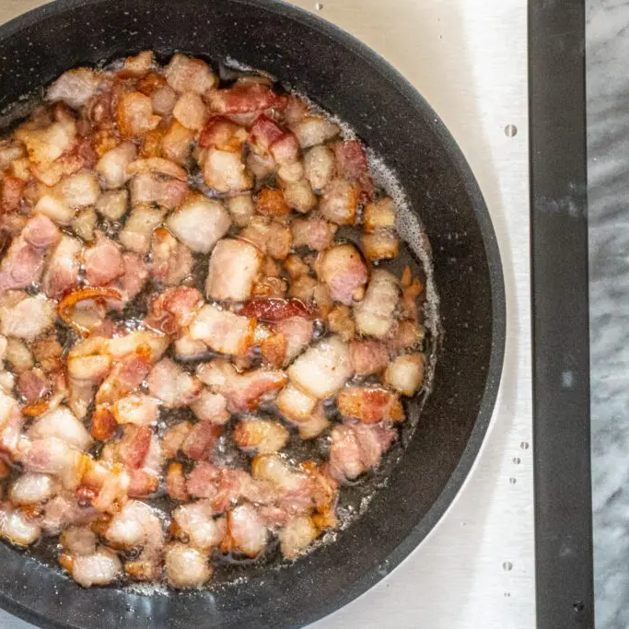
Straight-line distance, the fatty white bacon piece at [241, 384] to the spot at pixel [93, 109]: 0.127 m.
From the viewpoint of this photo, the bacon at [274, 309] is 0.482 m away.
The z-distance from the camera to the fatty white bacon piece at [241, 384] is 0.479 m.
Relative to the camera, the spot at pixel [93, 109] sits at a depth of 0.486 m.
